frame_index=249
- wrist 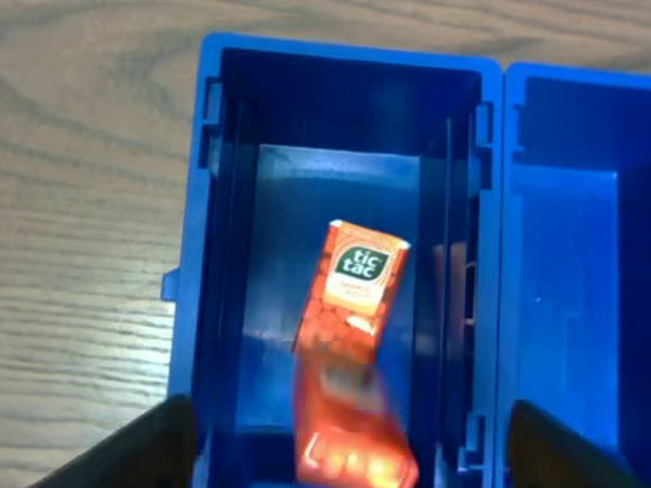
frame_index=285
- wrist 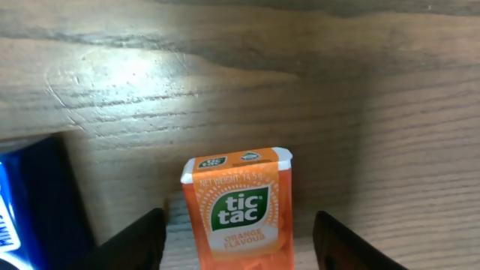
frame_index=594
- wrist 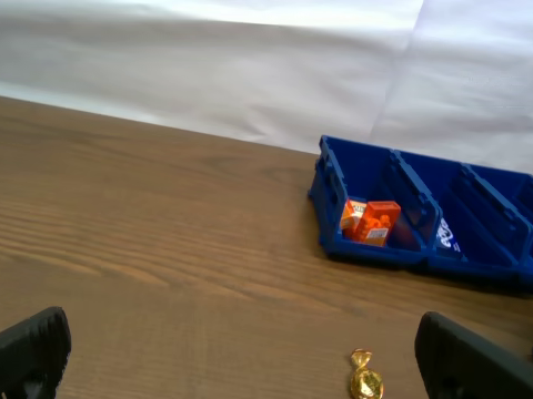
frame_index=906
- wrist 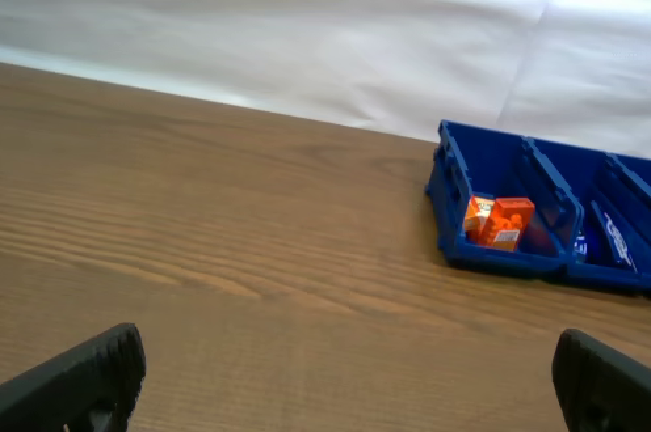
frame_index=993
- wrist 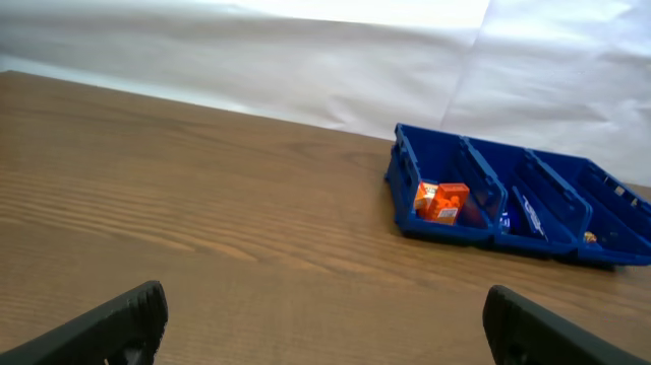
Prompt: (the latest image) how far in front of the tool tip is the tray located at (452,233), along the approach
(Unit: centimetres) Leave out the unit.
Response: 24.8

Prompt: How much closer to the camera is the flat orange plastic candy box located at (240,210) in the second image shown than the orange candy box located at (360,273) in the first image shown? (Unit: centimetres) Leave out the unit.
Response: 11.5

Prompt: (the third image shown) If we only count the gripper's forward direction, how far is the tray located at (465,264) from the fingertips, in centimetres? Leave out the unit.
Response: 25.2

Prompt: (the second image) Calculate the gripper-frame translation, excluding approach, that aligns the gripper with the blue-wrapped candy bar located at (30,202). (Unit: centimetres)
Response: left by 6.0, up by 2.5

